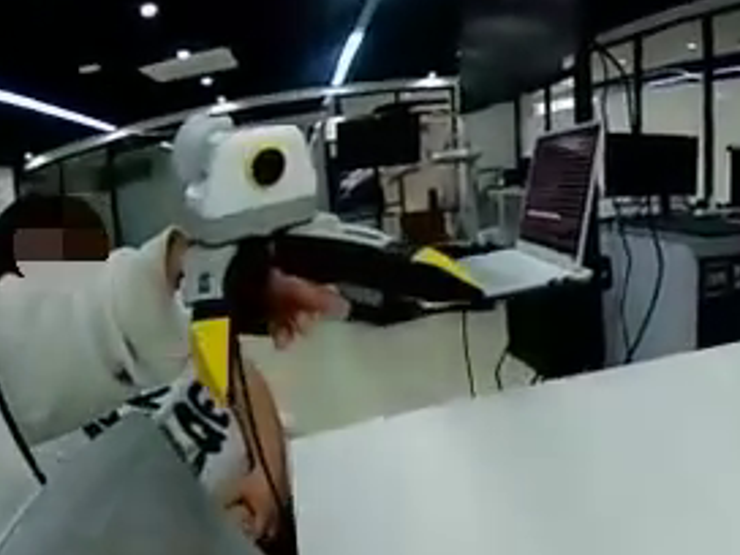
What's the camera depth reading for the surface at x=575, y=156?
The depth is 0.89 meters.

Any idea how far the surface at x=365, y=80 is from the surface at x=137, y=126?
Estimated: 2.42 meters.

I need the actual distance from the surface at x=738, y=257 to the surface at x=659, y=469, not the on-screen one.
That's roughly 1.93 meters.

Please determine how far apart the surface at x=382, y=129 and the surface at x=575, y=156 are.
Straight line: 3.11 meters.

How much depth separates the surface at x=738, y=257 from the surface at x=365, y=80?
It's 3.73 meters deeper.

